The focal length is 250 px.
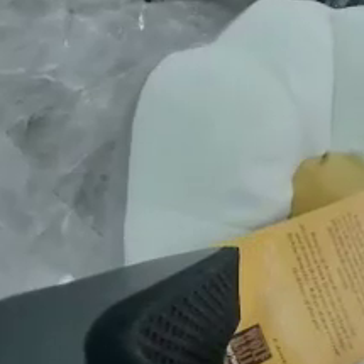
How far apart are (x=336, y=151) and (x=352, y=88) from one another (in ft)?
0.429

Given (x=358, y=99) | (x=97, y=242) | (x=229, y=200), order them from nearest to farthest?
(x=229, y=200) → (x=358, y=99) → (x=97, y=242)

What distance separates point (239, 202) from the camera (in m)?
0.281

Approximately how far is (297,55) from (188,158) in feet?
0.699

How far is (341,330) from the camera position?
0.703 feet

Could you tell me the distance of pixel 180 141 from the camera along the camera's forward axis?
0.295 meters

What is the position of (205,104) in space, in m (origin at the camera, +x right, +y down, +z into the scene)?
(0.023, -0.089, 0.296)

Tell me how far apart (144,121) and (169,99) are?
0.038 meters

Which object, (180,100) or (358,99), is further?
(358,99)

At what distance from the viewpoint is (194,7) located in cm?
116.3

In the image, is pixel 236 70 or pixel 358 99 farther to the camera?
pixel 358 99

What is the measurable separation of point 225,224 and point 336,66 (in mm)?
350

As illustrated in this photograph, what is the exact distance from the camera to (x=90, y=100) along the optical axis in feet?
2.335

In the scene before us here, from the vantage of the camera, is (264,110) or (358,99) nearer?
(264,110)

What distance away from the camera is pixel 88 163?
2.007 ft

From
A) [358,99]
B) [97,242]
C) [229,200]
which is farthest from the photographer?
[97,242]

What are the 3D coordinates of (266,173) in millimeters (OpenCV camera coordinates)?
(95, -8, 290)

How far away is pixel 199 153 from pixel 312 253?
0.159 m

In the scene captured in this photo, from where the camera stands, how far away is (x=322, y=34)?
0.336m

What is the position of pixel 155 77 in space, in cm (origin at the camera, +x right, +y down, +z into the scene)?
(-3.8, -12.2, 31.0)

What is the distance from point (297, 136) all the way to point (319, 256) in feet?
0.537

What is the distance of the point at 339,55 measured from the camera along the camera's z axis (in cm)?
36.5

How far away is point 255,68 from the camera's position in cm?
30.0
